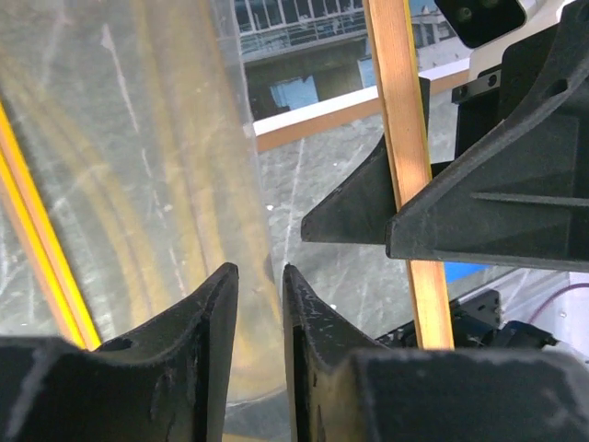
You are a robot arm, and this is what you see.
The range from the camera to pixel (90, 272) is 37.4 cm.
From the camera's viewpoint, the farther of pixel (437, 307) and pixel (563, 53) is pixel (437, 307).
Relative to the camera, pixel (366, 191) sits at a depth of 22.1 cm.
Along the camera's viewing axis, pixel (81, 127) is 35.2 cm out.
